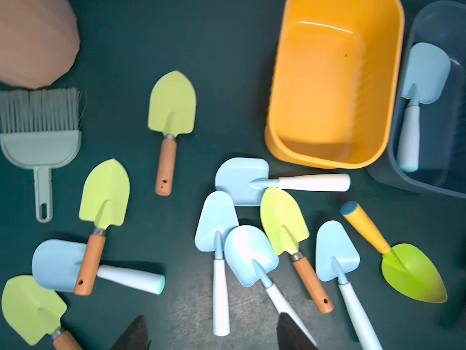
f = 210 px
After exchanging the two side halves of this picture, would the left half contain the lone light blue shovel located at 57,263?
no
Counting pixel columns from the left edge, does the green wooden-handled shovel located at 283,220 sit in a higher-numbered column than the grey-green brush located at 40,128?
yes
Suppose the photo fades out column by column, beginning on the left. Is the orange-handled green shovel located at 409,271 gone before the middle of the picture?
no
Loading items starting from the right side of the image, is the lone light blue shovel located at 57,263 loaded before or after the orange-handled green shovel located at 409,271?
after
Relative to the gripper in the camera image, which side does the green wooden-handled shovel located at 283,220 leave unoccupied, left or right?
left
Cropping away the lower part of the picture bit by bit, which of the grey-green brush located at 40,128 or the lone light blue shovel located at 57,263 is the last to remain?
the grey-green brush
